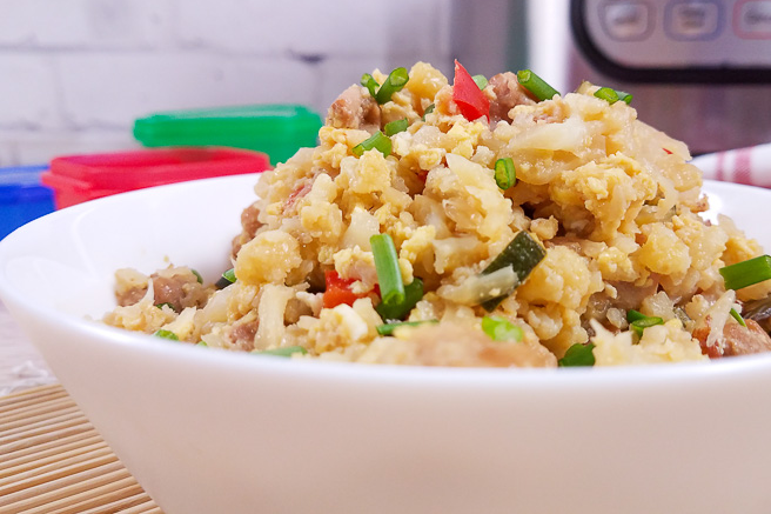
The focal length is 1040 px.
**What is the depth value of the green plastic container lid at (235,129) in mm?**
478

**What's farther from the viewpoint: the red plastic container lid at (145,171) or the diced red bell pepper at (469,95)?**
red plastic container lid

**Say the depth of the cauliflower rice at (462,227). In mm, please.**
219

